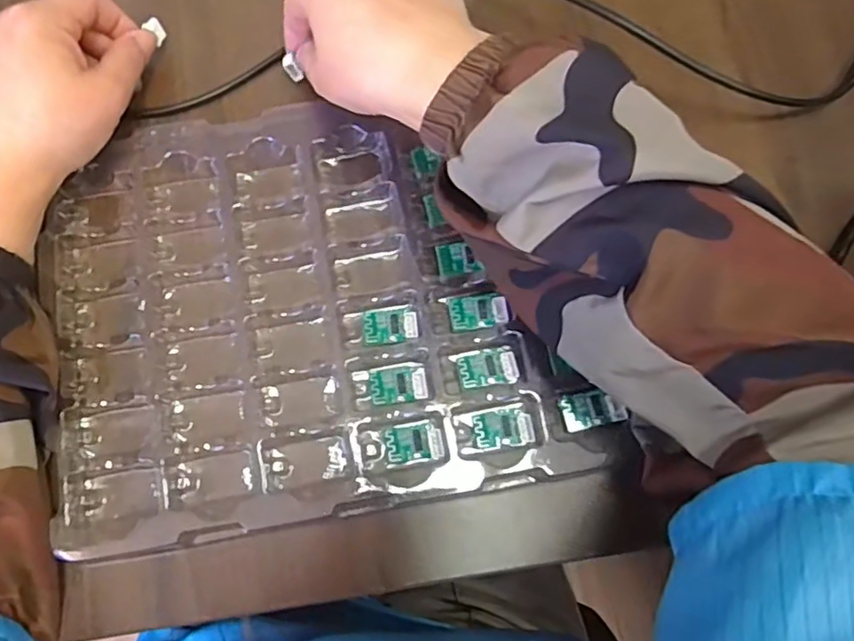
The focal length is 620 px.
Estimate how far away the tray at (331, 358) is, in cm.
31.6
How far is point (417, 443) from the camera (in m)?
0.30
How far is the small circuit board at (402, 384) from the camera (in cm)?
30.6
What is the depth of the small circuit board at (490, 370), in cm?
30.7
